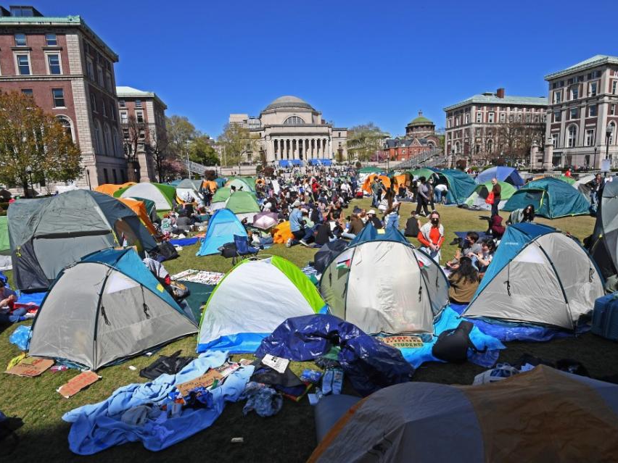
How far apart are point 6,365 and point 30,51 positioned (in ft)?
127

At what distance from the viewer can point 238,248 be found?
1091 cm

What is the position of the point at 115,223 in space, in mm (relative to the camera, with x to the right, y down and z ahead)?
(-5082, -211, 9724)

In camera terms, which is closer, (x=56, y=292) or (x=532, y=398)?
(x=532, y=398)

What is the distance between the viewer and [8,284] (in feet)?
30.8

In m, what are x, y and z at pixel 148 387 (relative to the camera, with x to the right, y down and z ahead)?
(-2.05, 1.99, 4.70)

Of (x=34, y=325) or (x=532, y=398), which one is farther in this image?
(x=34, y=325)

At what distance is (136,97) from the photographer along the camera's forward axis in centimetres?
5479

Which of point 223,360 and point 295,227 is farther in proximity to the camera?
point 295,227

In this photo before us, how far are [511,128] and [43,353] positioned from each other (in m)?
67.6

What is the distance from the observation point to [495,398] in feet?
6.76

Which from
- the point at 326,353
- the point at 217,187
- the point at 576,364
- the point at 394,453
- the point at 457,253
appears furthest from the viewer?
the point at 217,187

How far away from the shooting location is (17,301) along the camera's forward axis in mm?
7937

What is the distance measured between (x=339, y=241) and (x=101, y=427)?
6894mm

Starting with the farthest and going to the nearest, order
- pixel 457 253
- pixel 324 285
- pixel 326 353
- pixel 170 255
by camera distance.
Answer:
pixel 170 255 > pixel 457 253 > pixel 324 285 > pixel 326 353

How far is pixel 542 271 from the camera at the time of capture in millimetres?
5833

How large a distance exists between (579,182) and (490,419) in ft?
71.6

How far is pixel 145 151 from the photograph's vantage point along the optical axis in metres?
47.0

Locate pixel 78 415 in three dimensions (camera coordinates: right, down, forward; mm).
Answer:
(-2668, 2139, 4300)

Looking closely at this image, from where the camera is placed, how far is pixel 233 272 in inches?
234

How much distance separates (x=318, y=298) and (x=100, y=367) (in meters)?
3.43

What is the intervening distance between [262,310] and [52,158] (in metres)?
26.7

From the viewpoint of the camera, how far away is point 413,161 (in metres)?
72.1
